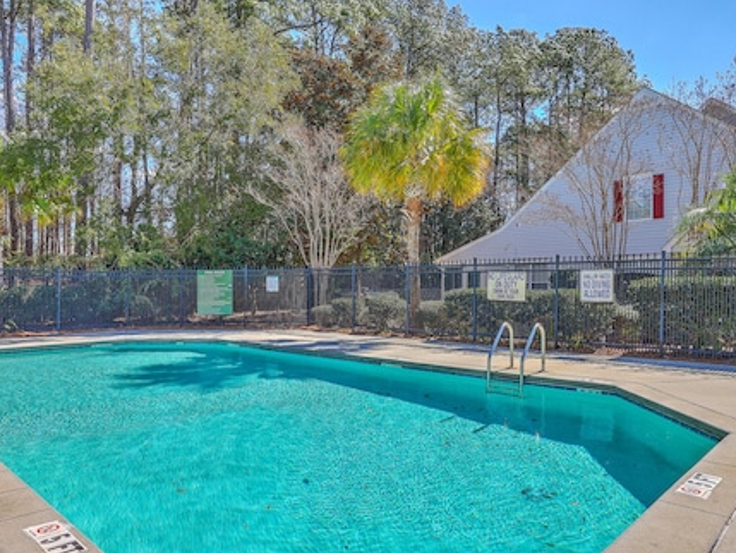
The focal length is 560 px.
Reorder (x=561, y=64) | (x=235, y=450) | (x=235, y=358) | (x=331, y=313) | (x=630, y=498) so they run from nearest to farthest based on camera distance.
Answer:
(x=630, y=498) < (x=235, y=450) < (x=235, y=358) < (x=331, y=313) < (x=561, y=64)

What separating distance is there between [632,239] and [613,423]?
38.9ft

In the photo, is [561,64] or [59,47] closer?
[59,47]

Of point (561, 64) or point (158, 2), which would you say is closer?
point (158, 2)

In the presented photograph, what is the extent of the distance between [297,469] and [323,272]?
11.4m

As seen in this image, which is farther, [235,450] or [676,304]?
[676,304]

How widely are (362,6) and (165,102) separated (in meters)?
11.1

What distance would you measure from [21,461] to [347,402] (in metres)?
3.97

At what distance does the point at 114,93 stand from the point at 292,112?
6438 millimetres

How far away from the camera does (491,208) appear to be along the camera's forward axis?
98.8 ft

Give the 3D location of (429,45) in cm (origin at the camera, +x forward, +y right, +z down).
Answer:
(2887, 316, -1182)

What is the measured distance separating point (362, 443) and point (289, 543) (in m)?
2.21

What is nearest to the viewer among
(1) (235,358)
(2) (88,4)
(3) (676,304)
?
(3) (676,304)

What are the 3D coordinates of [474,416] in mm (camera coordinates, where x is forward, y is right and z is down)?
(6923, 1323, 1743)

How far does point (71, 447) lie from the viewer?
5.79 metres

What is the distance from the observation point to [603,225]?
16.7 metres

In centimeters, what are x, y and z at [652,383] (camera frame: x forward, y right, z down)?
(745, 379, 143)

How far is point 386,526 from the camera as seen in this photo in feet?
13.2

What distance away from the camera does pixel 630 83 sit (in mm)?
28687

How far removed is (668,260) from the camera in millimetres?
9920

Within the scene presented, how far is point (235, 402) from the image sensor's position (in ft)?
25.6

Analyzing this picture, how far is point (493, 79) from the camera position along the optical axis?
99.9 ft

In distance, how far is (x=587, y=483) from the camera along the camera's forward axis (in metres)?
4.79
